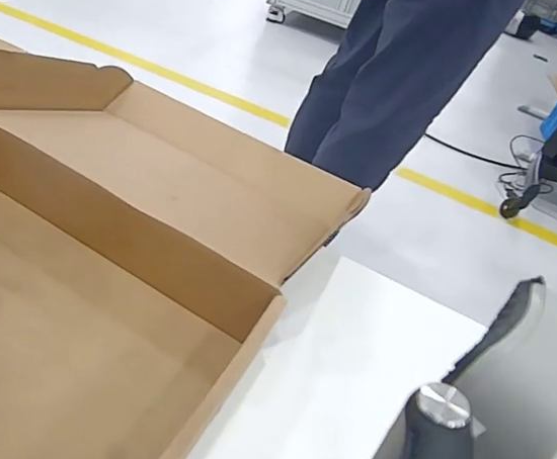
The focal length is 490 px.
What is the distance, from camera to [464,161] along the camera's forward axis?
2.093 metres

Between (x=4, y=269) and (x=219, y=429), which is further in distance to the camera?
(x=4, y=269)

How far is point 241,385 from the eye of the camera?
13.65 inches

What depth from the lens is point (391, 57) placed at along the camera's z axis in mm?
877

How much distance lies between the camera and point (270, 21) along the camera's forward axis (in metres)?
2.776

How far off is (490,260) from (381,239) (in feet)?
1.211

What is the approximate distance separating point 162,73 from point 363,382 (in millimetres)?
1890

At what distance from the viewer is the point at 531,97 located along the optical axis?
9.608ft

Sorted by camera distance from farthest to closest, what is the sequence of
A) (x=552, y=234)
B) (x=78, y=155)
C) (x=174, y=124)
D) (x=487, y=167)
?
1. (x=487, y=167)
2. (x=552, y=234)
3. (x=174, y=124)
4. (x=78, y=155)

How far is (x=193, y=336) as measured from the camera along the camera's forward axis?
1.214 feet

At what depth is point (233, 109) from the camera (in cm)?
193.4

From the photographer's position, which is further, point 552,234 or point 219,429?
point 552,234

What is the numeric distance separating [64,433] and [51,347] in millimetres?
67

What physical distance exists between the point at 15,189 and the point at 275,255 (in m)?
0.239

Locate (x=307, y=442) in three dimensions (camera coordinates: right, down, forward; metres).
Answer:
(0.019, 0.147, 0.331)

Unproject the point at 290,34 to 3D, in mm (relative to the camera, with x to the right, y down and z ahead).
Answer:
(47, -1046, 2697)

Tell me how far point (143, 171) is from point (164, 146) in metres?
0.114

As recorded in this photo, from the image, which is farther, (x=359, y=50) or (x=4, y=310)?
(x=359, y=50)

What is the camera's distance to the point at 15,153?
387 millimetres

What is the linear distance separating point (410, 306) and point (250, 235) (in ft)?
0.554

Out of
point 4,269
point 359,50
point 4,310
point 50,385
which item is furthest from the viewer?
point 359,50

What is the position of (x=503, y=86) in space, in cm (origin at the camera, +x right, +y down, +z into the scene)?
(125.1, -80.3, 295.0)

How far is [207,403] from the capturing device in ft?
0.832
